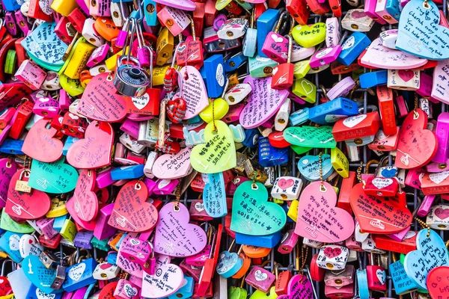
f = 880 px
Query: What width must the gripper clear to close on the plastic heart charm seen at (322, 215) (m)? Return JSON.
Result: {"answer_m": 0.1}
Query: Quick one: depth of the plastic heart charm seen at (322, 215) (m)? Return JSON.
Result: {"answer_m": 1.2}
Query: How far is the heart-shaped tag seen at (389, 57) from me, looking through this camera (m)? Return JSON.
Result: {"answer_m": 1.1}
